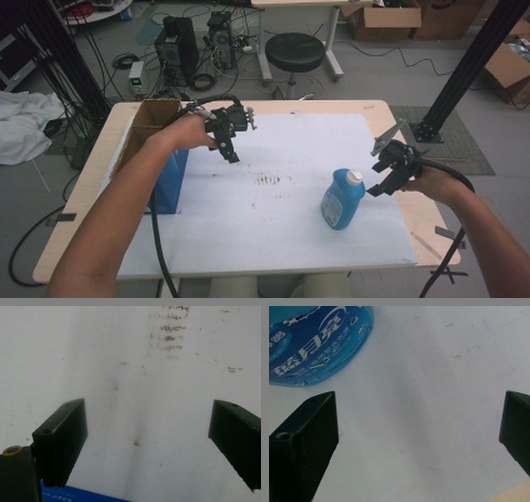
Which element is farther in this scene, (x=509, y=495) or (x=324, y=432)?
(x=509, y=495)

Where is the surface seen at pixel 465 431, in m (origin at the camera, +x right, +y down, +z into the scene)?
(0.054, 0.023, 0.200)

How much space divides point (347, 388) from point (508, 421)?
13.4 centimetres

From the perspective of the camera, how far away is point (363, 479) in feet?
0.659

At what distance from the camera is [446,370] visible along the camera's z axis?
0.198m

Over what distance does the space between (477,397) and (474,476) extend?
6.5 cm

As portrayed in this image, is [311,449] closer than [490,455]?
Yes

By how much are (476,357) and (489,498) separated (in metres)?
0.116

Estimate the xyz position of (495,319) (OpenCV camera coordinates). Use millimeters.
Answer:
(80, -70, 197)

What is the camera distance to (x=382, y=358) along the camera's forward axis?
0.651 feet

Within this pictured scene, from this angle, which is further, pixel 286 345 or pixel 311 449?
pixel 286 345

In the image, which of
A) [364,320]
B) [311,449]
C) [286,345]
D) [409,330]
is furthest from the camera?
[409,330]

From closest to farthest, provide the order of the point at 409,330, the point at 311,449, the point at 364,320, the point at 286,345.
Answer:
1. the point at 311,449
2. the point at 286,345
3. the point at 364,320
4. the point at 409,330

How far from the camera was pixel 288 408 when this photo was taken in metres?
0.200

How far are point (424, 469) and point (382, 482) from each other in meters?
0.036

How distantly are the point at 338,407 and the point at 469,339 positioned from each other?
12.3 cm

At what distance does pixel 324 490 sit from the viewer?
201 mm

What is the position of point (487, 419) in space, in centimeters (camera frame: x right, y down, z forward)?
(7.2, 1.3, 19.9)

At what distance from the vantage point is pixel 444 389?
199mm

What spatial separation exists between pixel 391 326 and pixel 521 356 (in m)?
0.111

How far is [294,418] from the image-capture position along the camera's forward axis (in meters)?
0.078

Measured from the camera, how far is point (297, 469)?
0.069 metres

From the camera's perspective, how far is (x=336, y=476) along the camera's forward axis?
0.659ft
